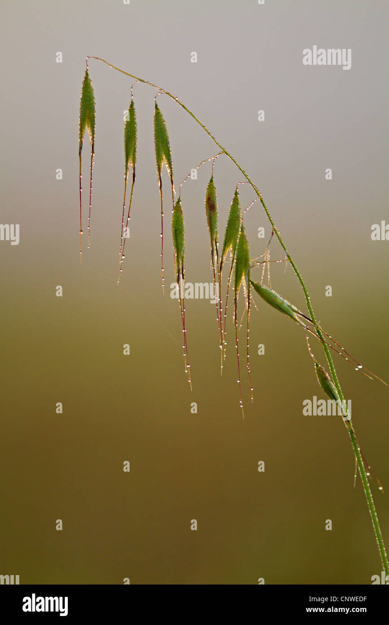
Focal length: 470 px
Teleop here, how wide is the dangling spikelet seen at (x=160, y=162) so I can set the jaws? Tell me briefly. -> The dangling spikelet seen at (x=160, y=162): about 4 mm.
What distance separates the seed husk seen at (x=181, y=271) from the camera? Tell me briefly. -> 137 mm.
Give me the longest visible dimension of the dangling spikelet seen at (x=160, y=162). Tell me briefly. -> Probably 55 mm.
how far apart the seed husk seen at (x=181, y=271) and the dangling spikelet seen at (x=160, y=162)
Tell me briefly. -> roughly 32 mm
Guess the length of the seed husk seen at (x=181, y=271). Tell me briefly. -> Around 56 mm, longest side.
